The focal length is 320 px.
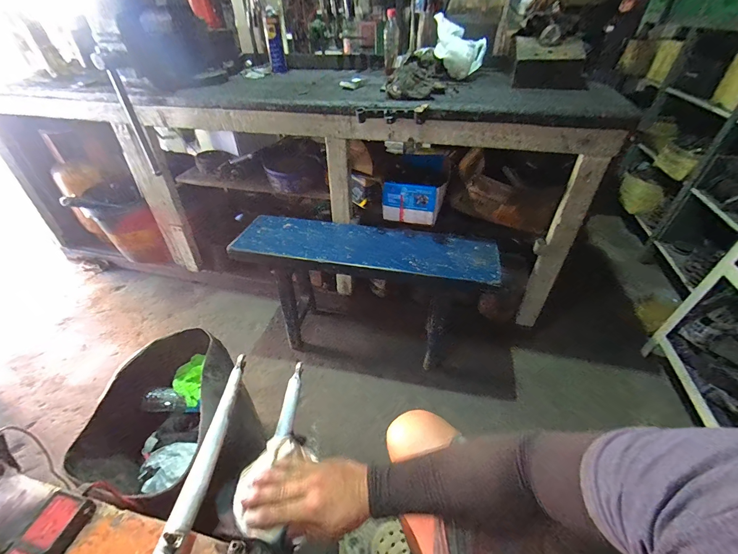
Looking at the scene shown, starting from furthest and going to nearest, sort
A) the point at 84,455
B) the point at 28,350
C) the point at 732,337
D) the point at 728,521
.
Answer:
the point at 28,350
the point at 732,337
the point at 84,455
the point at 728,521

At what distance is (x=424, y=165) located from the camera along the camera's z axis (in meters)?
1.232

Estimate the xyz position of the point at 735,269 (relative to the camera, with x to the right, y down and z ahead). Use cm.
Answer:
(101.1, -2.0, 88.5)

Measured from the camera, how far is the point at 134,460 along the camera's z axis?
80.4cm

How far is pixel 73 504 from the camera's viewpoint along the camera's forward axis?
0.454 meters

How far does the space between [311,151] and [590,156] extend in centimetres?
102.4

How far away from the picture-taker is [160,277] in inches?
62.69

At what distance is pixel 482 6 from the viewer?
1.281 meters

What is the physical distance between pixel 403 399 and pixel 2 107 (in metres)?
1.747

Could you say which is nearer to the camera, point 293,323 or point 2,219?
point 293,323

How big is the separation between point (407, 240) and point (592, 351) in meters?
0.877

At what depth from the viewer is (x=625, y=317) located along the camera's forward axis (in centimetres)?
127.1

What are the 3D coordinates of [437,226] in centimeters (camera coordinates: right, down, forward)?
(28.3, -20.5, 131.4)

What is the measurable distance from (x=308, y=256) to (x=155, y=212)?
87.0 cm

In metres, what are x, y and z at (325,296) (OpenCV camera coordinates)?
(-0.187, 0.084, 1.394)

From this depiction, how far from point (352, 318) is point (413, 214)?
1.810ft

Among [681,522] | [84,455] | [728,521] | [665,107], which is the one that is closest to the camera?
[728,521]

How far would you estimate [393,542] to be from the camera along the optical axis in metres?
0.752

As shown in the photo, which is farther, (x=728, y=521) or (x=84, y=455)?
(x=84, y=455)

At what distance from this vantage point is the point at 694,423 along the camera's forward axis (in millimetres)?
1005

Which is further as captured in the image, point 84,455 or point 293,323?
point 293,323

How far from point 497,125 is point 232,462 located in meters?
1.018

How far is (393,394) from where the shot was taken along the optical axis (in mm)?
1112
